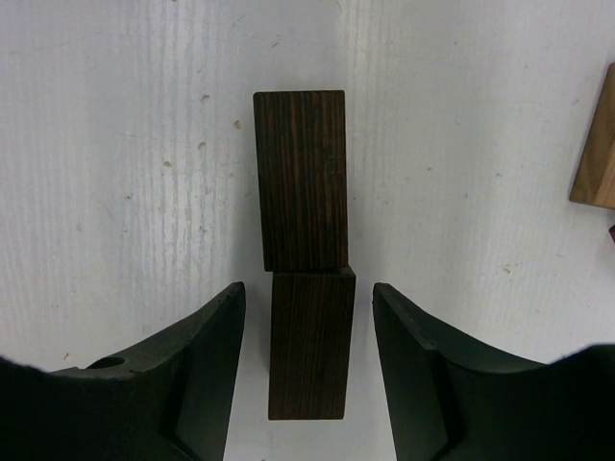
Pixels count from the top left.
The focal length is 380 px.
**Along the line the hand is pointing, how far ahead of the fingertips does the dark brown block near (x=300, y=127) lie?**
roughly 0.017 m

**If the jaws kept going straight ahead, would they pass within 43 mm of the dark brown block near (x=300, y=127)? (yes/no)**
no

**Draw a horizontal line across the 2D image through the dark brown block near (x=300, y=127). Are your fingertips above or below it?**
below

